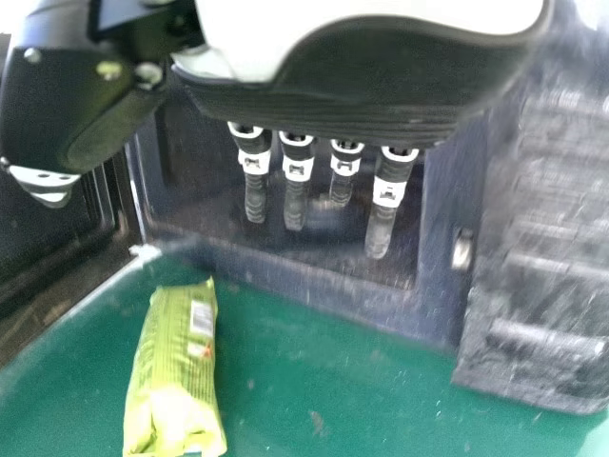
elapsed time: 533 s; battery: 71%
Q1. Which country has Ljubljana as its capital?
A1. Ljubljana is the capital of Slovenia.

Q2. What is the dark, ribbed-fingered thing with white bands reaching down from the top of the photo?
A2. It is a robotic hand.

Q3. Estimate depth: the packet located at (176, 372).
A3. Around 16.6 centimetres

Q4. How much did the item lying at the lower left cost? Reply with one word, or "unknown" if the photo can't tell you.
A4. Unknown

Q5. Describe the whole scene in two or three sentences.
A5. A black and white robotic hand hangs over a green surface, with its dark, ribbed fingers pointing downward. A yellow-green packet lies on the surface at the lower left. Behind the hand is a dark container or frame with an open compartment, and a worn, dark panel stands at the right.

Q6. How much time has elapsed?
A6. 533 seconds

